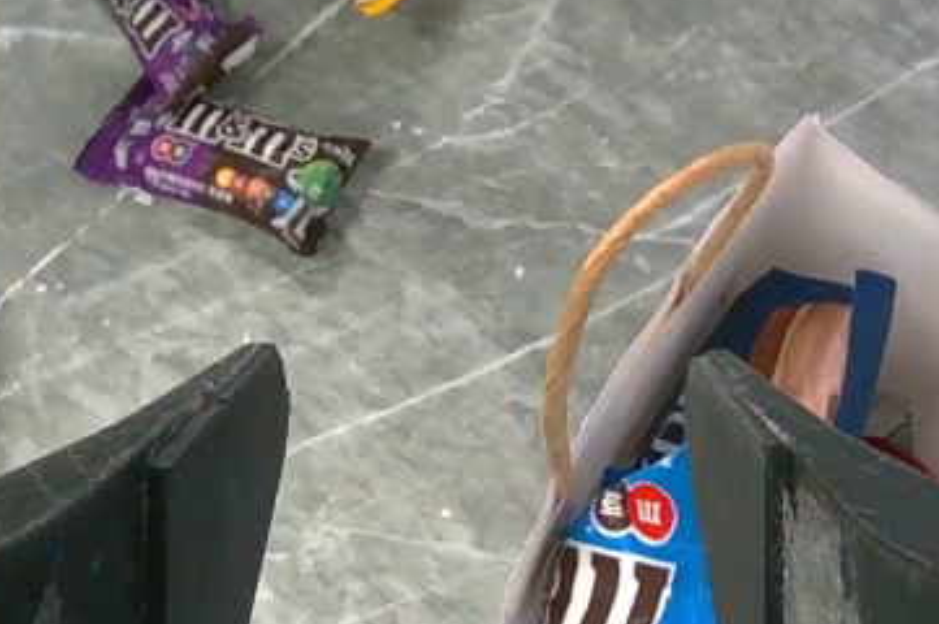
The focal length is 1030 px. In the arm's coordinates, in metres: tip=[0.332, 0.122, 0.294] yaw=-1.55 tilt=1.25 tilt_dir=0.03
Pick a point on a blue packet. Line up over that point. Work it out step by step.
Blue packet: at (628, 612)
Going straight down, the gripper lands at: (538, 537)
Error right in the picture ≈ 0.022 m
Error up in the picture ≈ -0.032 m
Picture right, in the arm's axes = (cos(yaw), sin(yaw)) = (cos(-1.55), sin(-1.55)) = (0.021, -1.000)
Picture up, in the arm's axes = (-sin(yaw), cos(yaw)) = (1.000, 0.021)
Move = error right * picture right + error up * picture up = 0.022 * (0.021, -1.000) + (-0.032) * (1.000, 0.021) = (-0.032, -0.023) m
Target = tip + move = (0.332, 0.122) + (-0.032, -0.023) = (0.300, 0.099) m
Distance to move = sqrt((-0.032)^2 + (-0.023)^2) = 0.039 m
Lined up to begin with (within 0.02 m)? 0.039 >= 0.02, so no
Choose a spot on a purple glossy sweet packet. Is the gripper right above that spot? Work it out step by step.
Purple glossy sweet packet: at (211, 157)
Going straight down, the gripper lands at: (538, 537)
Error right in the picture ≈ -0.144 m
Error up in the picture ≈ 0.159 m
Picture right, in the arm's axes = (cos(yaw), sin(yaw)) = (cos(-1.55), sin(-1.55)) = (0.021, -1.000)
Picture up, in the arm's axes = (-sin(yaw), cos(yaw)) = (1.000, 0.021)
Move = error right * picture right + error up * picture up = -0.144 * (0.021, -1.000) + 0.159 * (1.000, 0.021) = (0.156, 0.147) m
Target = tip + move = (0.332, 0.122) + (0.156, 0.147) = (0.488, 0.269) m
Distance to move = sqrt(0.156^2 + 0.147^2) = 0.214 m
Lined up (within 0.02 m)? 0.214 >= 0.02, so no
